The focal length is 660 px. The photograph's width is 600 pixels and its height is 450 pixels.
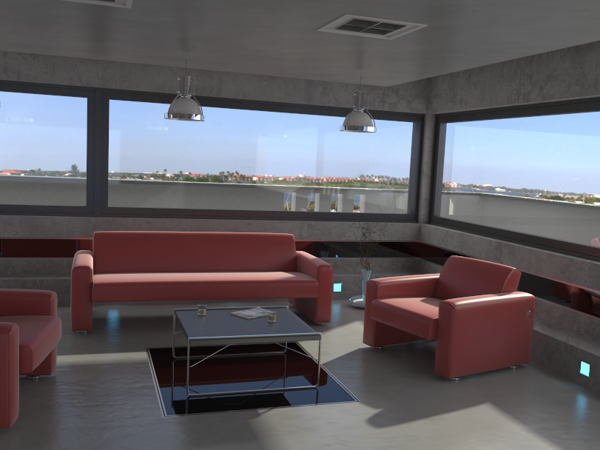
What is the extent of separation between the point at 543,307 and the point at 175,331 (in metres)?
3.67

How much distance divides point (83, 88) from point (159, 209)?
1630 mm

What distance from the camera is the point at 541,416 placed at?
183 inches

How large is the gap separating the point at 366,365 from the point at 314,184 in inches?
137

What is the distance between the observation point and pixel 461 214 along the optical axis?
27.3ft

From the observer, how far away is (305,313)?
7.28m

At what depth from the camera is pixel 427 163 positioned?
351 inches

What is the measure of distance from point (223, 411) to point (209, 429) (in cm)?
32

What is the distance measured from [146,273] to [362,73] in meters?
3.02

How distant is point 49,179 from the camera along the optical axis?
770cm

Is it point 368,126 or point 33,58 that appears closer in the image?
point 368,126

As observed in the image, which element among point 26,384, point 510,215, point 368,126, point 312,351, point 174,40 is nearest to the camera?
point 26,384

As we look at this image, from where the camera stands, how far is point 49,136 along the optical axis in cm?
765

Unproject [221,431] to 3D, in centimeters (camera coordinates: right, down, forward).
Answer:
(-50, 132, 419)

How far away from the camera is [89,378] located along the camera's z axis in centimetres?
508

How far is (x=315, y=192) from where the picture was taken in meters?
8.66

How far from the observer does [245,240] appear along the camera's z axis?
7.48m

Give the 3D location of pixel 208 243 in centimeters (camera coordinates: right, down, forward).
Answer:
(-102, 20, 734)

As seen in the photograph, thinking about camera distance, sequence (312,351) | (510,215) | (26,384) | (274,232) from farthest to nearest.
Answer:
(274,232), (510,215), (312,351), (26,384)

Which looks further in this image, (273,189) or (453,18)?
(273,189)

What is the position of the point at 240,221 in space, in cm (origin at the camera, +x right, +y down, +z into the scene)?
(-74, -4, 826)

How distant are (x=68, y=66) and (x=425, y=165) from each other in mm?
4649

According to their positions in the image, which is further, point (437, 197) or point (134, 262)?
point (437, 197)
